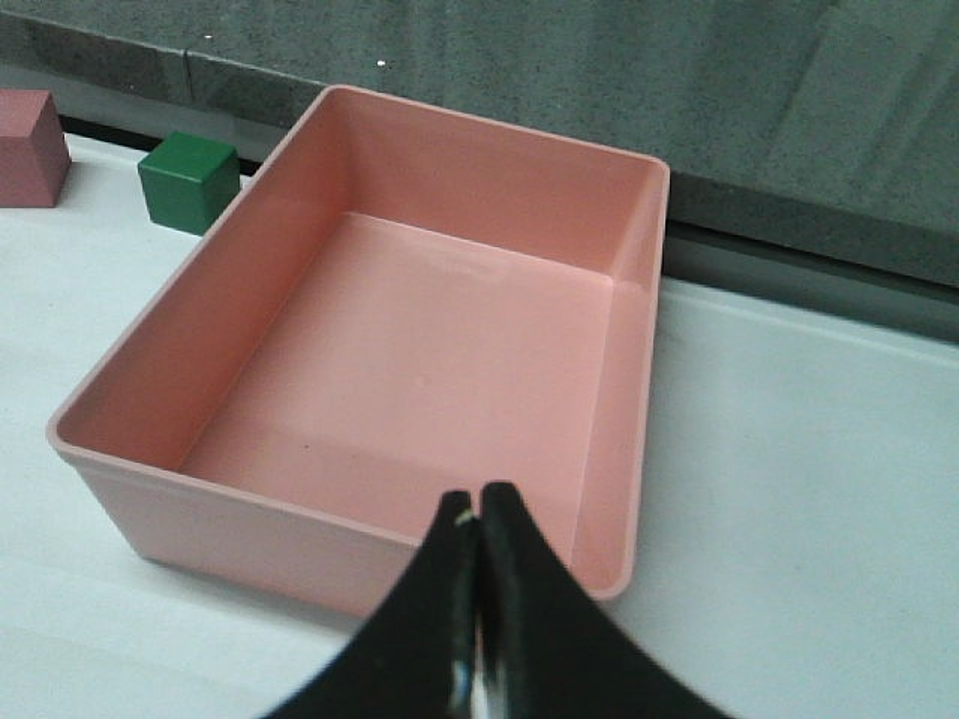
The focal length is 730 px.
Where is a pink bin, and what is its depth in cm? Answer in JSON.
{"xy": [411, 318], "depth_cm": 49.1}
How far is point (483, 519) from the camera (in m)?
0.102
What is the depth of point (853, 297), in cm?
53.5
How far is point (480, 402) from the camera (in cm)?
44.9
